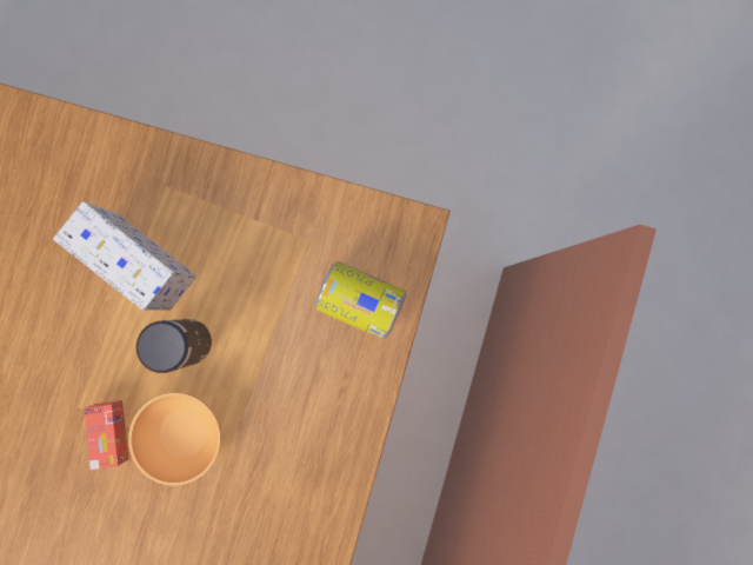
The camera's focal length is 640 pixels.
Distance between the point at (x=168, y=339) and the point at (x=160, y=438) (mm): 194 millimetres
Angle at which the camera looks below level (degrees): 88 degrees
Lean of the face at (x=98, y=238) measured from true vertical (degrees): 90 degrees
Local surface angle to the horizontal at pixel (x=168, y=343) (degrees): 0 degrees
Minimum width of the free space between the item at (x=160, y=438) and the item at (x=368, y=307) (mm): 198 millimetres
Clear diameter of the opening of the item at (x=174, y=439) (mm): 117 millimetres
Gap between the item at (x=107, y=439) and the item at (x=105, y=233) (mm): 145 millimetres
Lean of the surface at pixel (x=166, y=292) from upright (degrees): 0 degrees
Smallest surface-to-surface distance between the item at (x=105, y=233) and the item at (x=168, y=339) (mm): 20 millimetres
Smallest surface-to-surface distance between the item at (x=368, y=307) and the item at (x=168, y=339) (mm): 158 millimetres
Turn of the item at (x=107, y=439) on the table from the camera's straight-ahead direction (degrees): 8 degrees
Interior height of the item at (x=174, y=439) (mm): 41 millimetres
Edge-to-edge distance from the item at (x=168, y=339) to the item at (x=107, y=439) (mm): 93 millimetres
